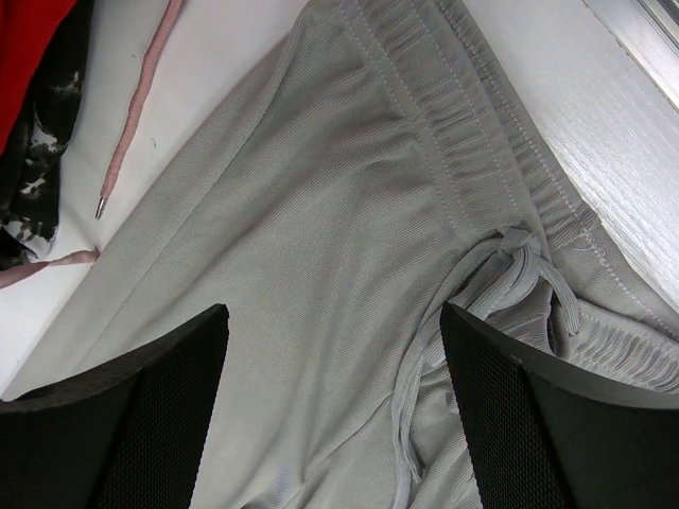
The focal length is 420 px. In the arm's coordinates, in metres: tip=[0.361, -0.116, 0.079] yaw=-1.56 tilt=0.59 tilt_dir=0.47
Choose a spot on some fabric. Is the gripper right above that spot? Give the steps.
Fabric: at (376, 151)
Going straight down, the gripper lands at: (370, 254)
Offset right in the picture ≈ 0.003 m
Offset up in the picture ≈ 0.051 m
Picture right, in the arm's axes = (cos(yaw), sin(yaw)) = (cos(-1.56), sin(-1.56)) = (0.011, -1.000)
Picture up, in the arm's axes = (-sin(yaw), cos(yaw)) = (1.000, 0.011)
Move = offset right · picture right + offset up · picture up = 0.003 · (0.011, -1.000) + 0.051 · (1.000, 0.011) = (0.051, -0.002) m
Goal = tip + move = (0.361, -0.116) + (0.051, -0.002) = (0.412, -0.118) m
Distance to move = √(0.051² + (-0.002)²) = 0.051 m
Lined up (within 0.02 m)? 0.051 ≥ 0.02, so no
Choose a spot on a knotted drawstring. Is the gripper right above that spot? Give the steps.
Knotted drawstring: at (507, 264)
Going straight down, the gripper lands at: (370, 254)
Offset right in the picture ≈ 0.063 m
Offset up in the picture ≈ 0.005 m, after correcting for the viewing angle (in raw pixels, the point is below the landing spot)
Picture right, in the arm's axes = (cos(yaw), sin(yaw)) = (cos(-1.56), sin(-1.56)) = (0.011, -1.000)
Picture up, in the arm's axes = (-sin(yaw), cos(yaw)) = (1.000, 0.011)
Move = offset right · picture right + offset up · picture up = 0.063 · (0.011, -1.000) + 0.005 · (1.000, 0.011) = (0.006, -0.063) m
Goal = tip + move = (0.361, -0.116) + (0.006, -0.063) = (0.367, -0.179) m
Distance to move = √(0.006² + (-0.063)²) = 0.063 m
Lined up (within 0.02 m)? 0.063 ≥ 0.02, so no
